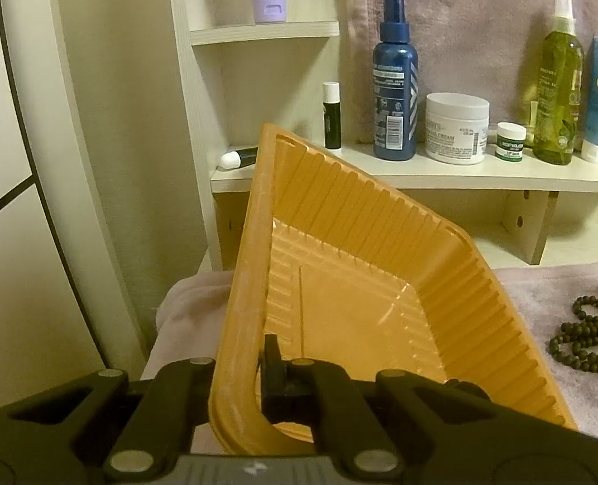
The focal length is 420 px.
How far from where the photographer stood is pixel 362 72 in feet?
1.216

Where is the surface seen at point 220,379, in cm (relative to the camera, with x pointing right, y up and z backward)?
(-1.8, -3.3, -9.4)

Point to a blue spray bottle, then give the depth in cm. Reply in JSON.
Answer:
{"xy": [394, 106], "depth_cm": 34.5}

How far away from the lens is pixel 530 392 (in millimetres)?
203

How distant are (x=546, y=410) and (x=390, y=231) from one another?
192 millimetres

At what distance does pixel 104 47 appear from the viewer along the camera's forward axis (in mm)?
374

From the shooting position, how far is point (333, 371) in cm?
9.6

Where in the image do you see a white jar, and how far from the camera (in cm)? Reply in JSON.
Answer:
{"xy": [457, 128], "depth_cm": 34.5}

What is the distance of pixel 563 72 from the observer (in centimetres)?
32.2

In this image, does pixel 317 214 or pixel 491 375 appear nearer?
pixel 491 375

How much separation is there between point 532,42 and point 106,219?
535 mm

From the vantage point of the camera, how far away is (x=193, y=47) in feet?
0.968

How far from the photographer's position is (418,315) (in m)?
0.321

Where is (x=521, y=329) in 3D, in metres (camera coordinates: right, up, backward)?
(0.145, -0.056, -0.237)

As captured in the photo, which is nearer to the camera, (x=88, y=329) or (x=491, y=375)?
(x=491, y=375)

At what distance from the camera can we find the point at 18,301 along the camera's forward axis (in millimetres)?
362

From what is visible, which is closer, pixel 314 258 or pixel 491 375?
pixel 491 375

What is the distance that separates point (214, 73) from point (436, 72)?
0.214m

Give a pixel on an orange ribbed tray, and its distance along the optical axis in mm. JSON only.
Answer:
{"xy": [377, 290], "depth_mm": 320}

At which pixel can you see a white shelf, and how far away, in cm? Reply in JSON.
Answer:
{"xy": [433, 173], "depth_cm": 35.0}

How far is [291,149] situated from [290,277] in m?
0.093
